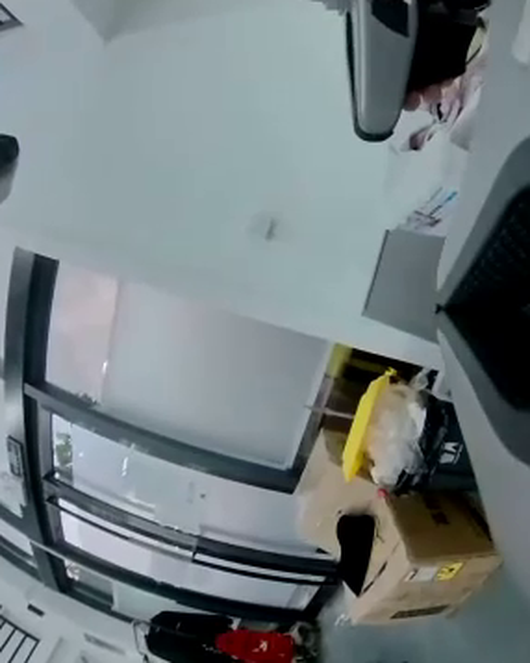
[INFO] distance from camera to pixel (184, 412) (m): 1.63
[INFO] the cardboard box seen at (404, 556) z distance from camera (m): 0.70
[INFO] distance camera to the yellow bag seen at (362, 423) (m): 0.85
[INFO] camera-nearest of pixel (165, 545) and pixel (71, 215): pixel (71, 215)
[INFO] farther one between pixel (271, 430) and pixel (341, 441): pixel (271, 430)
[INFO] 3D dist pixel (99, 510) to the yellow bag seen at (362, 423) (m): 2.08
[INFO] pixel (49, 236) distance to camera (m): 1.16
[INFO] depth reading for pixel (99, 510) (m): 1.78
